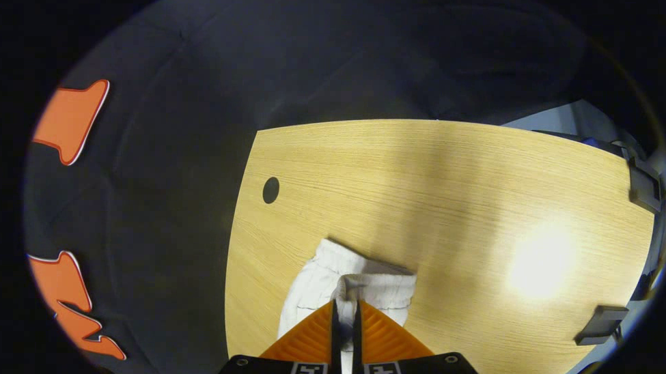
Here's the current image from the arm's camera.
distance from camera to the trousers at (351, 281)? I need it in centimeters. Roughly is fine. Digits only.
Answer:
15
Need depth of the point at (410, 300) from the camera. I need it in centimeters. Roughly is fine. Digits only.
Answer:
18
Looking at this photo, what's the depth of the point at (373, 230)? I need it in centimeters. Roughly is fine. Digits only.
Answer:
25
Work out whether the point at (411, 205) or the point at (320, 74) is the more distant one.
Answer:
point at (320, 74)
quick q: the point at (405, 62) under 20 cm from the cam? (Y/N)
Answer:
N
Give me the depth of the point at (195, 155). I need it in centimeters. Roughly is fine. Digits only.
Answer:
40
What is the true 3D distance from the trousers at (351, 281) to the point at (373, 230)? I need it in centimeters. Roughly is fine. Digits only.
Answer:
11
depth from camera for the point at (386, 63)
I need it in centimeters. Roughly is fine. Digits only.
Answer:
45
